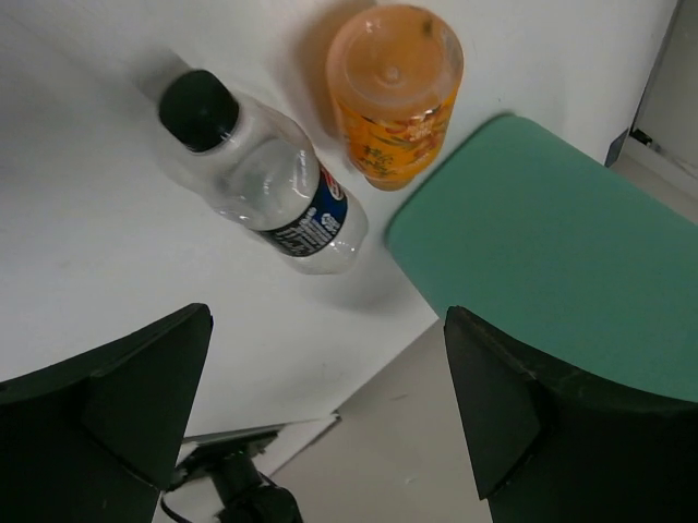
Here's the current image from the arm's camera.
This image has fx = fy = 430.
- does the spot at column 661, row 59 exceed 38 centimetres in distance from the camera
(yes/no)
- Yes
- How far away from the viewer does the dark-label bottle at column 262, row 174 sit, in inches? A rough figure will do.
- The depth is 8 inches.
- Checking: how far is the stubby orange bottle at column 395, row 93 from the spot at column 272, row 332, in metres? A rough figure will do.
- About 0.30 metres.
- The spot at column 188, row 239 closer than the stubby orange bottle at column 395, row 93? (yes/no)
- No
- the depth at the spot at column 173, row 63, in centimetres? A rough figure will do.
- It's about 19 centimetres away.
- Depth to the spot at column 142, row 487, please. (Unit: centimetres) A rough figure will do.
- Approximately 10 centimetres.
